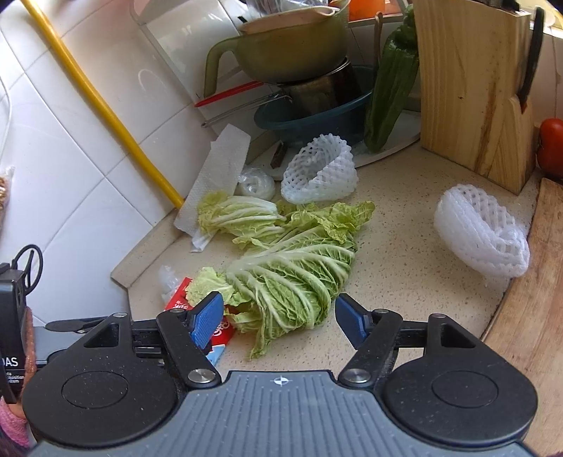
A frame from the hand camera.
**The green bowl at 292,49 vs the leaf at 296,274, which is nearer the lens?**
leaf

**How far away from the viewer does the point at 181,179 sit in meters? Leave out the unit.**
0.432

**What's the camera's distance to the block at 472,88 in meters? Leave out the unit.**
0.180

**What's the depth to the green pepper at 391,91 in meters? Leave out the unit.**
0.264

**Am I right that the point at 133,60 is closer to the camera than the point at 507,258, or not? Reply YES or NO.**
NO

